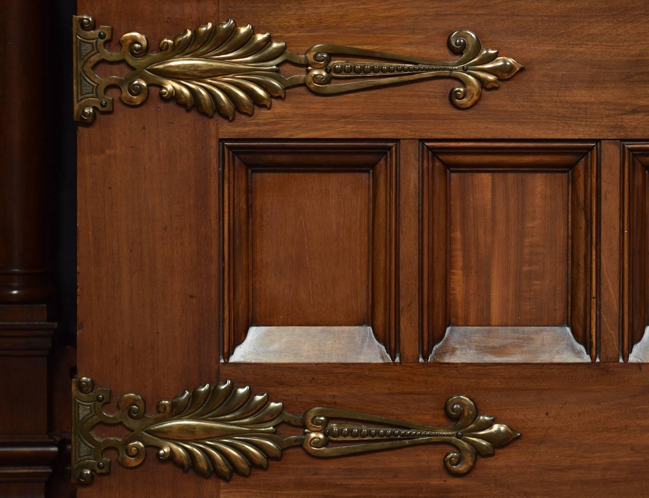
Prompt: How much distance separates the camera from the raised panel molding at [309, 252]? Round it. Write numbers in words.
Response: one hundred six centimetres

Prompt: Estimate depth: the brass scroll ornament at [254, 432]. Round it. Write numbers in words.
Response: one hundred five centimetres

Prompt: What distance is the decorative brass hardware at [257, 74] from the camera at? Round it. Write numbers in words.
Response: one hundred five centimetres

Prompt: What's the depth of the point at [34, 17] in this frame? Round it. Write numbers in words.
Response: one hundred twelve centimetres

